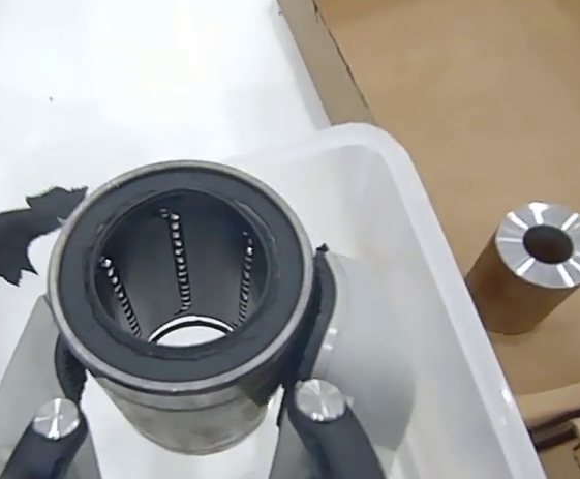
**Please tell me the depth of point x=66, y=58 as seen from the camera.**
Around 0.368 meters

**Please tell me the depth of point x=19, y=130 as seen from the camera.**
Around 0.336 meters

**Please tell me the depth of point x=3, y=53 as seen from the camera.**
Around 0.380 meters

